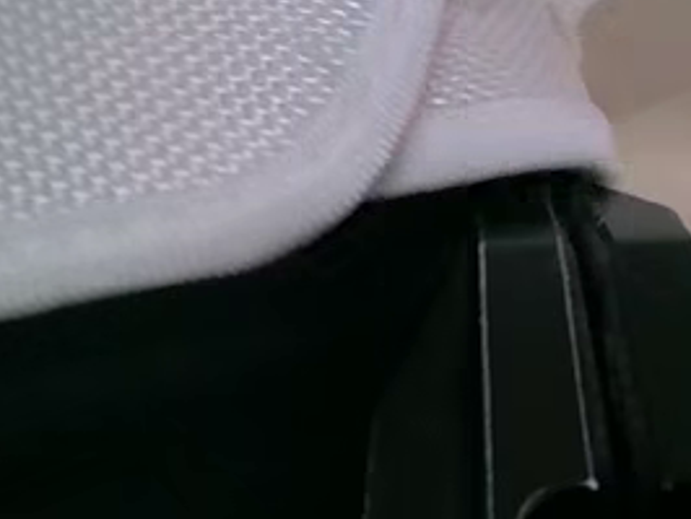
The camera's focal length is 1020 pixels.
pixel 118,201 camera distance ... 7.1 cm
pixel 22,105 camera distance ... 7.4 cm
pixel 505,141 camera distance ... 7.9 cm
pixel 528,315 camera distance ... 6.7 cm
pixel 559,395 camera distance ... 6.2 cm
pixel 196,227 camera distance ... 7.0 cm
